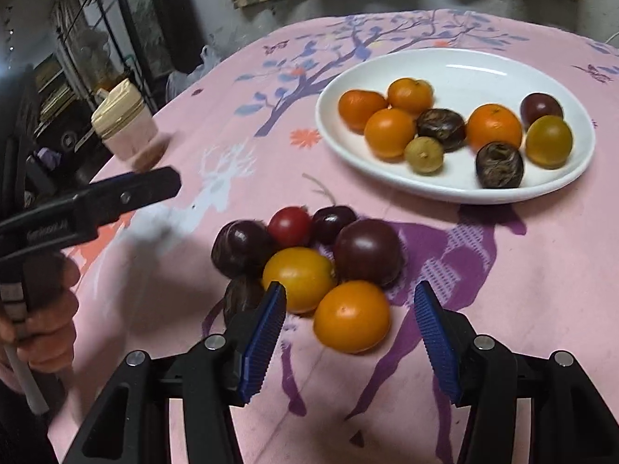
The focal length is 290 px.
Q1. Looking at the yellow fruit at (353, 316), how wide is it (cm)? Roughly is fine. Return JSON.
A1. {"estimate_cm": 4}

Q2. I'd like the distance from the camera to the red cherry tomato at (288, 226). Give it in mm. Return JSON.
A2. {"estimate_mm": 174}

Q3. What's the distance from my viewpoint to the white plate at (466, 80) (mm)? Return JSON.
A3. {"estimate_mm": 284}

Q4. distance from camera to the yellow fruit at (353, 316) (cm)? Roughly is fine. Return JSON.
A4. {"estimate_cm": 12}

